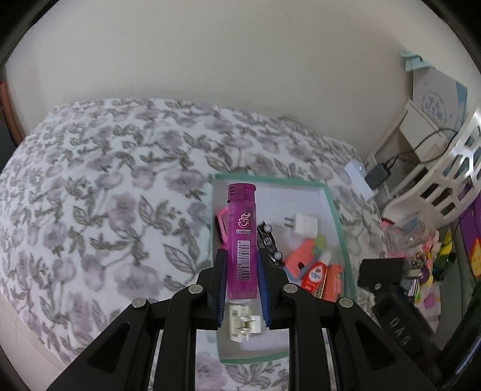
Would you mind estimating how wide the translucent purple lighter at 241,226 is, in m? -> 0.019 metres
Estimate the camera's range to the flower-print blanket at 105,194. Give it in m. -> 0.289 metres
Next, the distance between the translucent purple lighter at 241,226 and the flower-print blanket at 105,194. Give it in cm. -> 31.0 centimetres
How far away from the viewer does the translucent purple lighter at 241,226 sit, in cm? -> 12.4 centimetres
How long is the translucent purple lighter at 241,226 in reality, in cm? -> 8.3 centimetres
